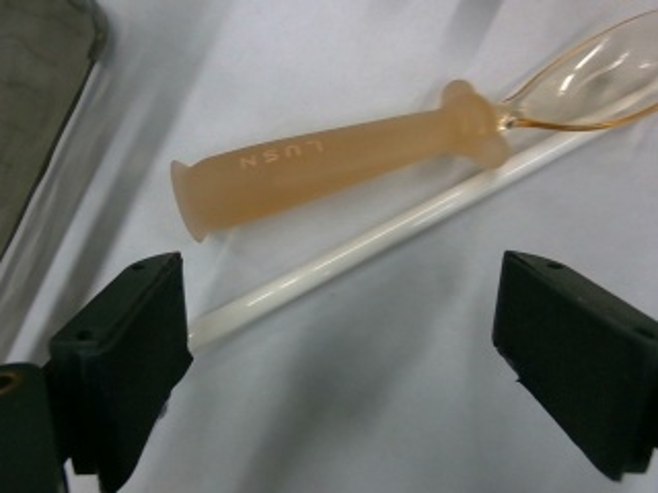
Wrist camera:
The estimated depth of the orange spoon seen at (364, 155) from the camera is 4 inches.
From where the picture was taken, the white chopstick seen at (385, 233) is about 5 inches away.
In this image, the depth of the surface at (360, 432) is roughly 5 inches.
Measured from the camera, the farther of the surface at (523, 364) and the surface at (656, 56) is the surface at (656, 56).
The depth of the surface at (99, 278) is 5 inches.
